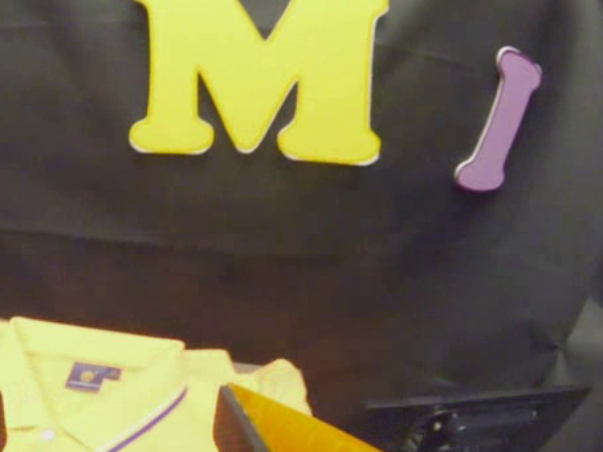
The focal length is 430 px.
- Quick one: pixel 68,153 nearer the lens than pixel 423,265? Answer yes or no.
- yes
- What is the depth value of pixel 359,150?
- 666 millimeters
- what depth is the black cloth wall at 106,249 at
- 677 millimeters
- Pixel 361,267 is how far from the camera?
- 780 millimeters
